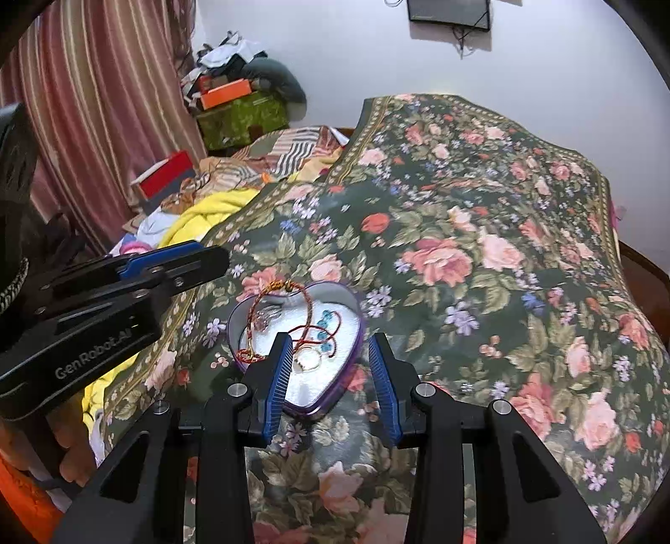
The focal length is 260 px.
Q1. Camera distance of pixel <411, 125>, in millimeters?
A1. About 520 mm.

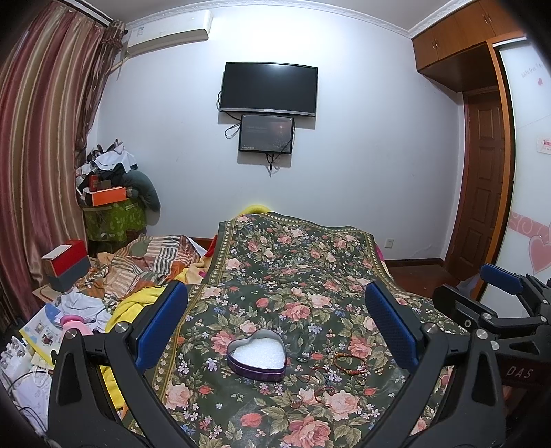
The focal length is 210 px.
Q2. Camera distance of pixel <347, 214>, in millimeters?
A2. About 1754 mm.

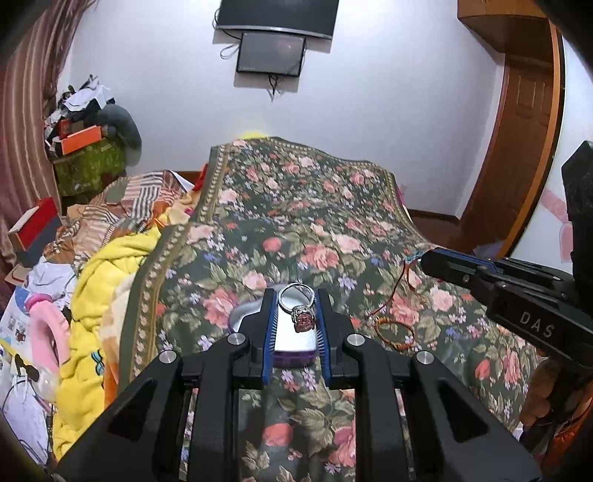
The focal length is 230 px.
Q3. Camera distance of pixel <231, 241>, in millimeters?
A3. About 364 mm.

